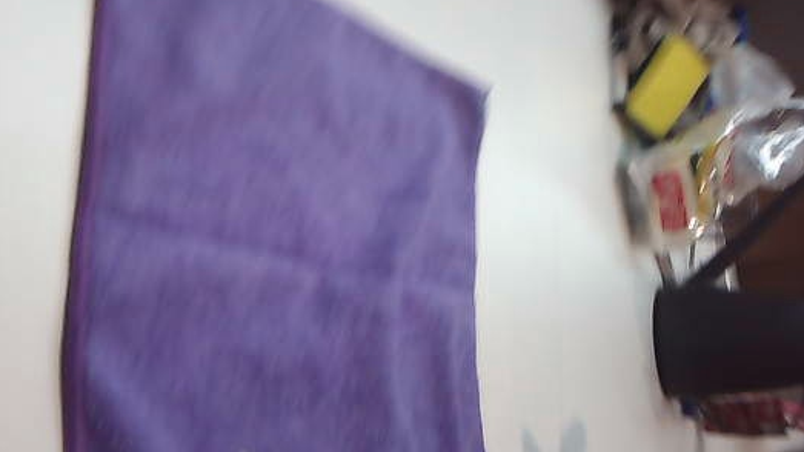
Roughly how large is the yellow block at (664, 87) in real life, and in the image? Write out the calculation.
Actual size ≈ 11.5 cm
Edge pixels: (638, 128), (693, 45)
Size in pixels = √((693 - 638)² + (128 - 45)²) = 100 px
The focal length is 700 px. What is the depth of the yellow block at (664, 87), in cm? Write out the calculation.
Depth = focal length × actual size / size in pixels = 700 × 11.5 / 100 = 80.5 cm
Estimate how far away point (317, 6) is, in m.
0.36
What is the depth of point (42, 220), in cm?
21.8
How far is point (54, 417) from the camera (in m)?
0.21
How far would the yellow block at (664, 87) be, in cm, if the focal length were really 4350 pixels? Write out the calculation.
Depth = focal length × actual size / size in pixels = 4350 × 11.5 / 100 = 500.2 cm
